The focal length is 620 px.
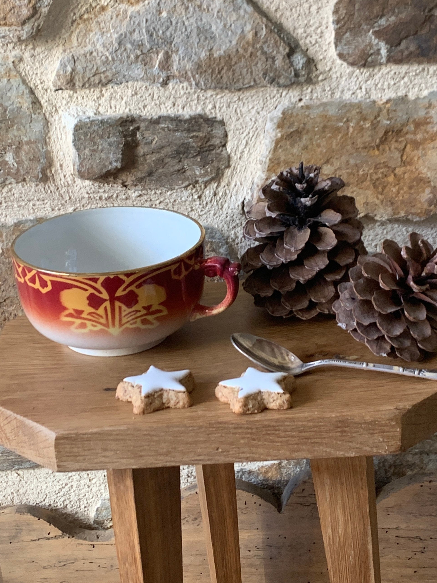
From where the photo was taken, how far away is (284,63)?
0.56 metres

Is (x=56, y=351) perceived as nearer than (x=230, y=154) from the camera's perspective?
Yes

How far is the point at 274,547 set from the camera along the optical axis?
0.72 metres

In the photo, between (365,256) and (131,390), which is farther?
(365,256)

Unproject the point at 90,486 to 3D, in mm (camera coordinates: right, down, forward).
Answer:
(-150, 229, 730)

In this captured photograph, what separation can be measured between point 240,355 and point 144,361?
0.07 metres

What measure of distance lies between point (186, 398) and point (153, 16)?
347mm

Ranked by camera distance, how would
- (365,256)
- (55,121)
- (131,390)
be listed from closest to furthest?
(131,390) < (365,256) < (55,121)

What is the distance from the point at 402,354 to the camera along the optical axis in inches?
17.3

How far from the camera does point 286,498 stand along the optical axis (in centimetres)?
71

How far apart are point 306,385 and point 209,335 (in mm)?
106

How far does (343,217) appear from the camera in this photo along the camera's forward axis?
19.5 inches

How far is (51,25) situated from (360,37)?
278mm

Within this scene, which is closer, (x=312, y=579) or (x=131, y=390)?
(x=131, y=390)

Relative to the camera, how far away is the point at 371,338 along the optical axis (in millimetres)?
446

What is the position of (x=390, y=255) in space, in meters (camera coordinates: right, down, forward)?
(0.13, -0.03, 0.45)

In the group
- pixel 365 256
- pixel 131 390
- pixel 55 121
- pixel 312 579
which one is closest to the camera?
pixel 131 390

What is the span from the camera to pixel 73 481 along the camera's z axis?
728 millimetres

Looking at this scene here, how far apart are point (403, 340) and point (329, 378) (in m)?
0.06

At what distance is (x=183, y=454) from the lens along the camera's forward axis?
1.27 feet

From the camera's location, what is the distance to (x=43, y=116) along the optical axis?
580 millimetres

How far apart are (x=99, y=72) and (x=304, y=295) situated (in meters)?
0.28

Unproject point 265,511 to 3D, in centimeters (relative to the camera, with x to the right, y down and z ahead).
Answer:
(5, 25, 71)
